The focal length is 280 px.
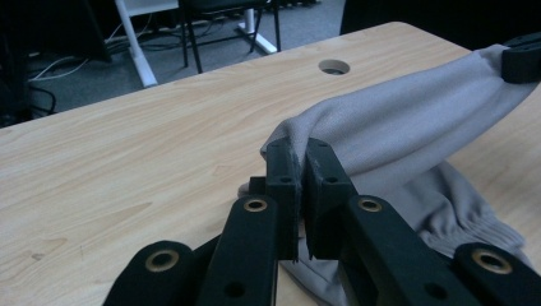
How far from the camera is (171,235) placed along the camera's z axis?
0.239 m

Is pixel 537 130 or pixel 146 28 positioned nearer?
pixel 537 130

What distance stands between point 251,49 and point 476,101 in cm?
173.5

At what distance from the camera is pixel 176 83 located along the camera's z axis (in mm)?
405

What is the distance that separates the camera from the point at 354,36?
525 mm

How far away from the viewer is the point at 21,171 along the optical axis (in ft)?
0.942

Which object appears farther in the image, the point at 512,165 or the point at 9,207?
the point at 512,165

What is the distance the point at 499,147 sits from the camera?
1.043 ft

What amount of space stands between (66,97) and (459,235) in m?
1.767

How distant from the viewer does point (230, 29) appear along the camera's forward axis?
1.967 meters

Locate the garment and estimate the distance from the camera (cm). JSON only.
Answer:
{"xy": [410, 121], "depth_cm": 15.5}

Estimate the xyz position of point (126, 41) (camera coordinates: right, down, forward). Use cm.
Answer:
(-94.1, -73.3, 180.1)

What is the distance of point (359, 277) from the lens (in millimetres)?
69

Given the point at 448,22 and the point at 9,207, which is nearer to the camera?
the point at 9,207

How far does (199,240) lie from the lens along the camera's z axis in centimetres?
23.6

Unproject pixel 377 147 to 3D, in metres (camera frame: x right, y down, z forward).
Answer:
(0.052, -0.003, 0.135)

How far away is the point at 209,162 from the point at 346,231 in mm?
238

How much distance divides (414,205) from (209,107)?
26.2cm
